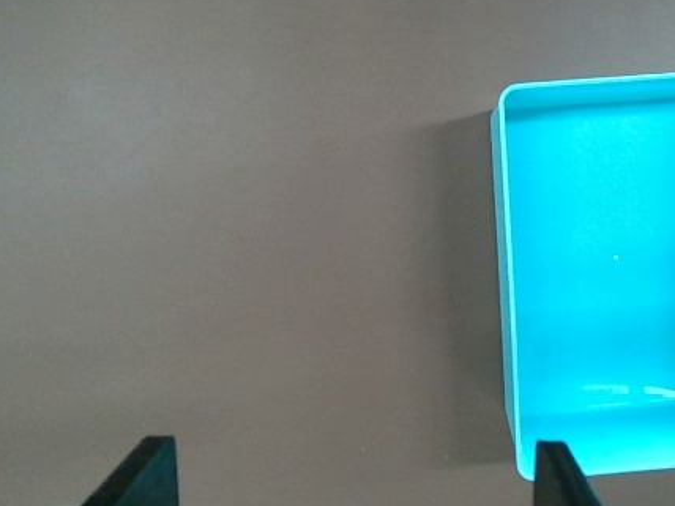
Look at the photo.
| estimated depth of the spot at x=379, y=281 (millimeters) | 579 |
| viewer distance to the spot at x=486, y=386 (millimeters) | 584 |
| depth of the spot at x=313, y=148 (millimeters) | 568 |
